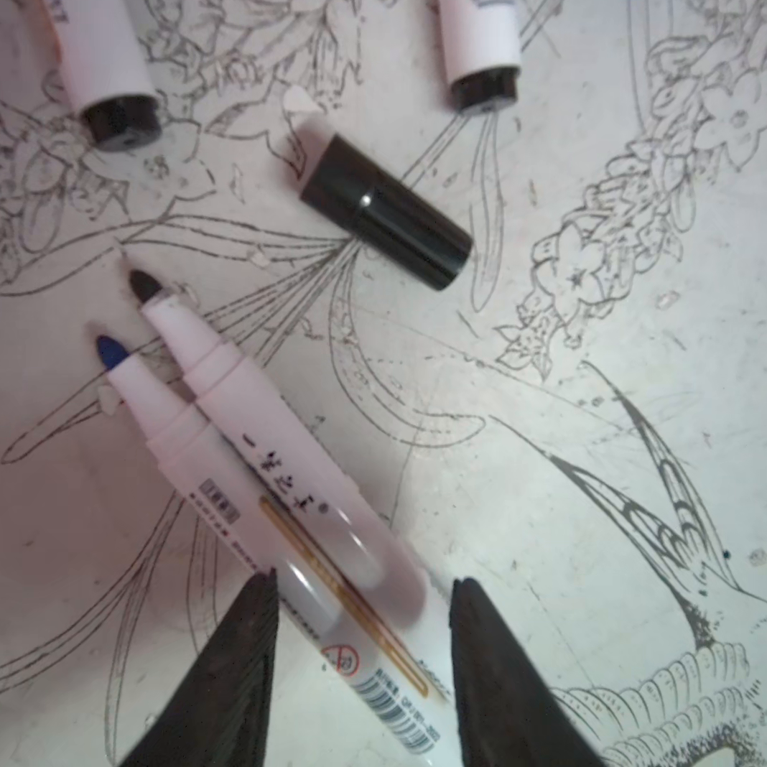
> camera to the smooth white pen at 205,472 distance pls
roughly 3.7 inches
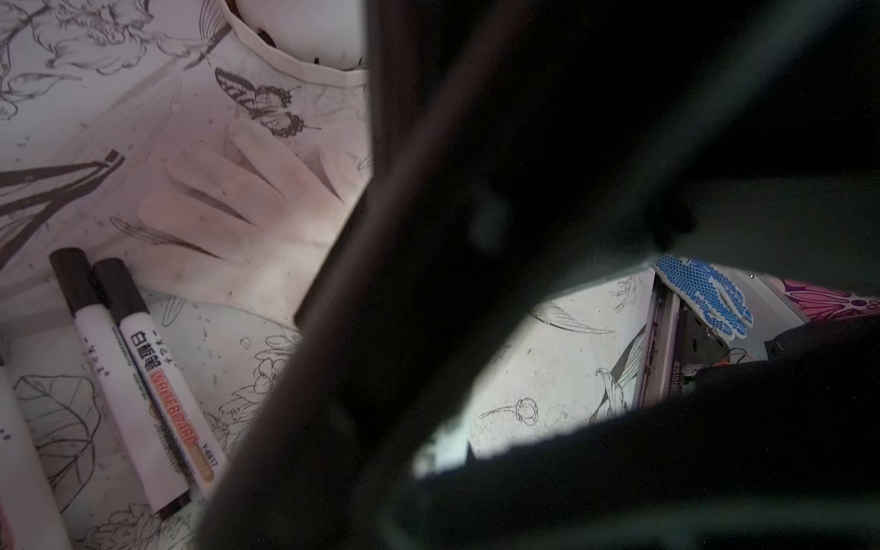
> camera to the blue-dotted glove distance pls
roughly 15.6 inches
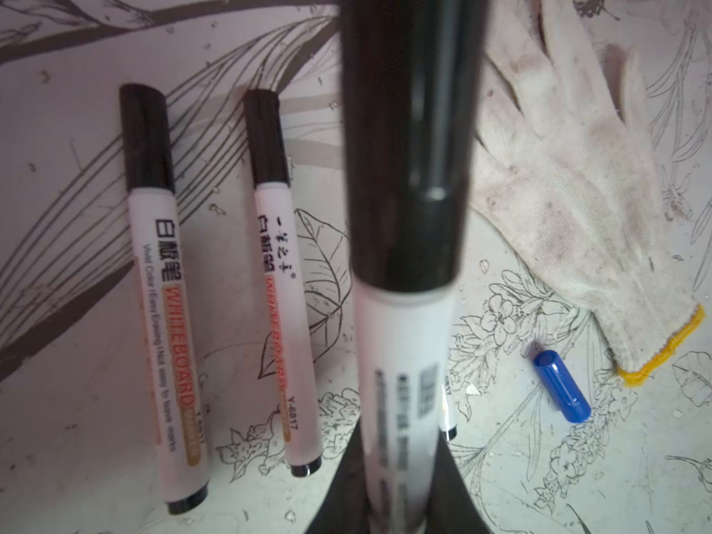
> camera to the black pen cap at 144,127 distance pls
roughly 4.0 inches
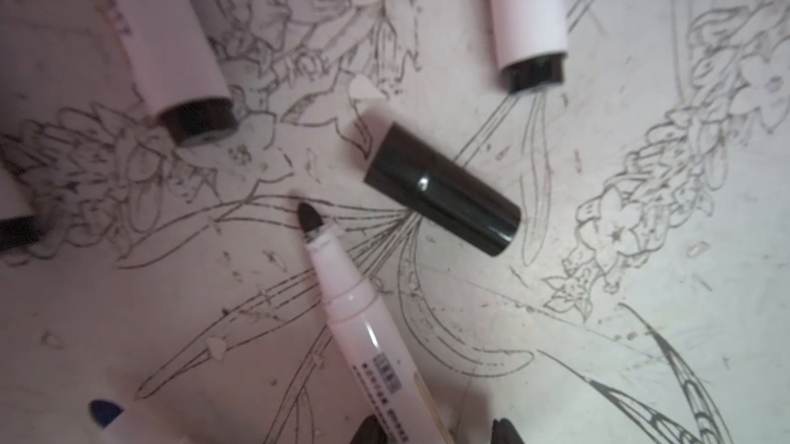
> camera to the smooth white pen distance pls
roughly 3.0 inches
